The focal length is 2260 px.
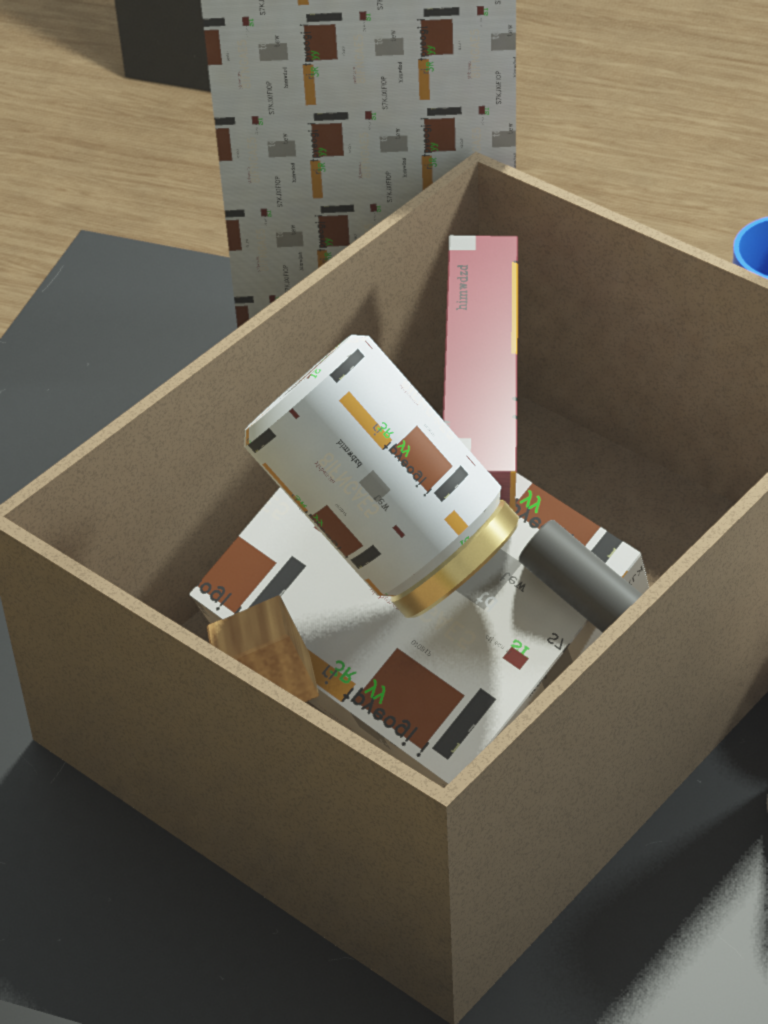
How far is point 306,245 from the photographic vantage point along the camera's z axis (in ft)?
4.59

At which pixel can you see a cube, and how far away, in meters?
[268,646], 1.138 meters

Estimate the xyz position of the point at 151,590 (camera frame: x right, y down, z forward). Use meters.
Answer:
(-0.131, 0.044, 1.270)

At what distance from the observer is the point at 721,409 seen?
4.350 feet

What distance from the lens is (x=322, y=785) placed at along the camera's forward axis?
1058 mm

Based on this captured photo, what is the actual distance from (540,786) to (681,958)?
13.9 cm

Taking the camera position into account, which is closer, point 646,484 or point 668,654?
point 668,654

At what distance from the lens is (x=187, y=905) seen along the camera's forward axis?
3.834 feet

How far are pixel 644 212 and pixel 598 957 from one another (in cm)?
187.1

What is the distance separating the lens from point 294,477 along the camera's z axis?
1112mm

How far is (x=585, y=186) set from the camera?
2.94m

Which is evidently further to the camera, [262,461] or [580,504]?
[580,504]

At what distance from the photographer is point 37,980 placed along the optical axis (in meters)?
1.14

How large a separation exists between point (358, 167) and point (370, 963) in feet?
1.61

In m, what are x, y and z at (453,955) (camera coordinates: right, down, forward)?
(0.033, 0.210, 1.069)

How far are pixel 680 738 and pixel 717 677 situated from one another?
0.123ft

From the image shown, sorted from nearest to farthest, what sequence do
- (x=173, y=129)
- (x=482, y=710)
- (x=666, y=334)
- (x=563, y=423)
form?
(x=482, y=710), (x=666, y=334), (x=563, y=423), (x=173, y=129)

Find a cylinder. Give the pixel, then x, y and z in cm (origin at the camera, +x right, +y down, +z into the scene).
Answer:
[578, 575], at (10.0, 3.3, 115.8)

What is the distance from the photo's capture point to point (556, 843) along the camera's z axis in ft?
3.64
